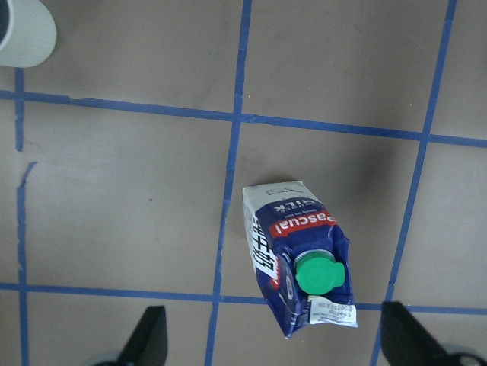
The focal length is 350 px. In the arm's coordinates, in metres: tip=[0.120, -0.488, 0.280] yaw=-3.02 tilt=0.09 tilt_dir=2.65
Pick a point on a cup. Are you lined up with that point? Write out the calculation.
Cup: at (27, 27)
Where the gripper would land: (238, 193)
Error right in the picture: about -0.190 m
Error up in the picture: about 0.174 m
Picture right, in the arm's axes = (cos(yaw), sin(yaw)) = (cos(-3.02), sin(-3.02)) = (-0.993, -0.121)
Picture up, in the arm's axes = (-sin(yaw), cos(yaw)) = (0.121, -0.993)
Move = error right * picture right + error up * picture up = -0.190 * (-0.993, -0.121) + 0.174 * (0.121, -0.993) = (0.210, -0.150) m
New position = tip + move = (0.120, -0.488) + (0.210, -0.150) = (0.330, -0.638) m
Distance to move = sqrt(0.210^2 + (-0.150)^2) = 0.258 m
Lined up (within 0.02 m)? 0.258 >= 0.02, so no
